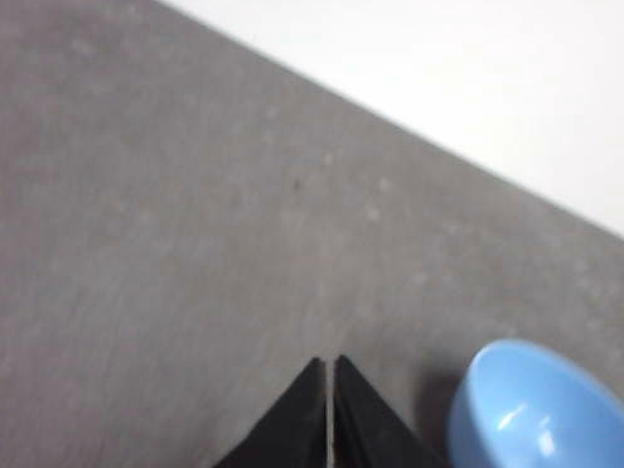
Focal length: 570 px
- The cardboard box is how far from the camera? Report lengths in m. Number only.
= Not visible.
- At which pixel can you see the blue bowl, and how far away, in m?
= (x=562, y=450), 0.340 metres
